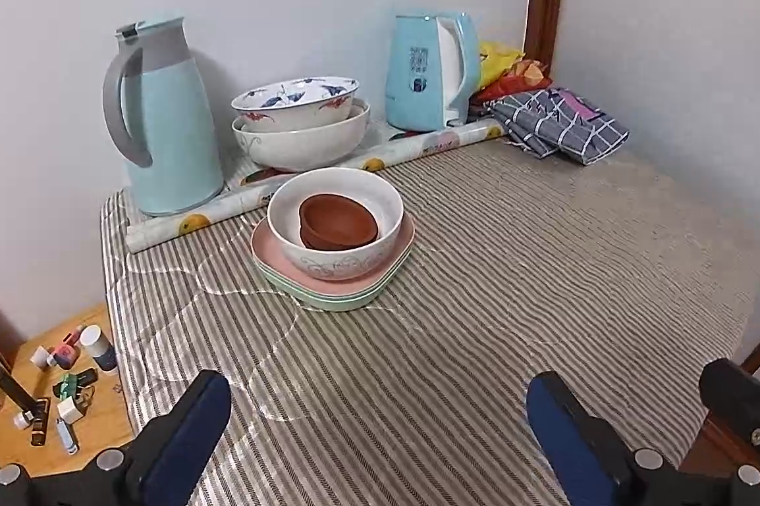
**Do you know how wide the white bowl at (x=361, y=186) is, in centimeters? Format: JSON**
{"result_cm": 11.7}

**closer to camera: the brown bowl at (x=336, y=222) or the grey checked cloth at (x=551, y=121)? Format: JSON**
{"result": "brown bowl"}

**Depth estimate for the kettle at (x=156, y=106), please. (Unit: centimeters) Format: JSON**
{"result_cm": 38.0}

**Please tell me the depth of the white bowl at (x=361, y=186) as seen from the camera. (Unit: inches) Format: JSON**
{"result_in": 15.7}

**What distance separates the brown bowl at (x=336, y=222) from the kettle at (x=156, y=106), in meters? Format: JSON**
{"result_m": 0.252}

